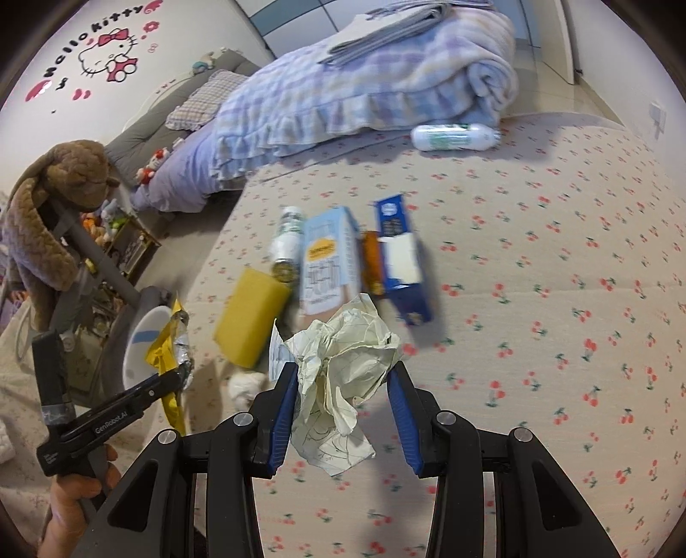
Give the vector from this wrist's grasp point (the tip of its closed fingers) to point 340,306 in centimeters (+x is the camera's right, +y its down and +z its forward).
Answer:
(-0.5, -3.3, 6.1)

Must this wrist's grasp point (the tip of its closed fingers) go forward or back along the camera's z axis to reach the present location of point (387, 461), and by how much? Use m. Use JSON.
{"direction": "forward", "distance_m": 0.033}

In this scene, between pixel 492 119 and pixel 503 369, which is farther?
pixel 492 119

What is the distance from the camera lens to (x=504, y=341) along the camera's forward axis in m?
0.169

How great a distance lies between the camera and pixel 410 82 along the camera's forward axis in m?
0.243

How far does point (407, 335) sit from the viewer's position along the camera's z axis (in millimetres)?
204

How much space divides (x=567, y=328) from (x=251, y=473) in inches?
8.56

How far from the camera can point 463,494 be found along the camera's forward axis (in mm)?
45

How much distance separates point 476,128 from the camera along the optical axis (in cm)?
24.0

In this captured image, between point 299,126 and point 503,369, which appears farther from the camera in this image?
point 299,126

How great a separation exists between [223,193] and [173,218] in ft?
2.448

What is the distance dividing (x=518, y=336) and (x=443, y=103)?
292 millimetres

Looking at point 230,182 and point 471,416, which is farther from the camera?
point 230,182

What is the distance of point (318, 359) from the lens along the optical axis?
4.42 inches

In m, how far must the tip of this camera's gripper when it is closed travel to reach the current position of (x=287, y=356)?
0.031

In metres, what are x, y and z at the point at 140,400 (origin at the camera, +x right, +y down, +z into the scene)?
(-0.177, 0.085, 0.166)

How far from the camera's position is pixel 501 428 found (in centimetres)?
14.2

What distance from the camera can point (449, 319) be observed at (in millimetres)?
196

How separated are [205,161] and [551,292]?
3.066 ft

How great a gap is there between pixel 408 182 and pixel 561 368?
0.258 meters

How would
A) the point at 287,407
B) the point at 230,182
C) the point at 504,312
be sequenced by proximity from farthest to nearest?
1. the point at 230,182
2. the point at 504,312
3. the point at 287,407

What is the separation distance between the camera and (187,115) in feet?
3.818

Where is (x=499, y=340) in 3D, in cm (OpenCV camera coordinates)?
(11.5, 2.9, 17.1)

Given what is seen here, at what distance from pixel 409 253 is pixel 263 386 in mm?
175

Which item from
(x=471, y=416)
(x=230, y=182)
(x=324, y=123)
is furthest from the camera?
(x=230, y=182)

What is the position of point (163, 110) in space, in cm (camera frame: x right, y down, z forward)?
(-126.8, -133.5, 113.6)

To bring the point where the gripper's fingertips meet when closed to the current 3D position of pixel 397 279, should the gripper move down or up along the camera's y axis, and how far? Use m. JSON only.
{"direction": "up", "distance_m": 0.051}
